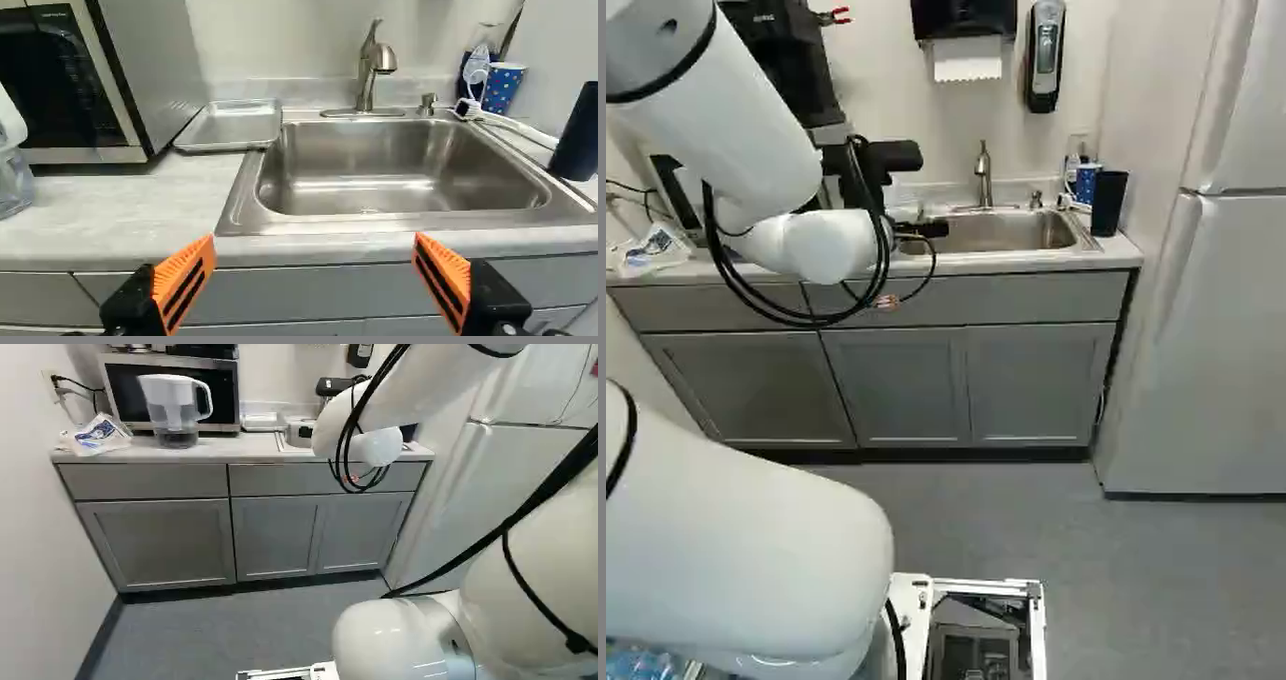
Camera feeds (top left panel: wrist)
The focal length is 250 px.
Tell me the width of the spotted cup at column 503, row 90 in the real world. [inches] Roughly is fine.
Roughly 3 inches.
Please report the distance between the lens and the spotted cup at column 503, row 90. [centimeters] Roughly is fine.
Roughly 67 centimeters.
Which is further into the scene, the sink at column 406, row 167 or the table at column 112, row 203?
The sink.
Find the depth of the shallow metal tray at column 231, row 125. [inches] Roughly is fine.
Roughly 27 inches.
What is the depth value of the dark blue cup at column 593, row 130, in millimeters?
Roughly 417 millimeters.
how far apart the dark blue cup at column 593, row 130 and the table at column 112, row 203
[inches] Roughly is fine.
Roughly 33 inches.
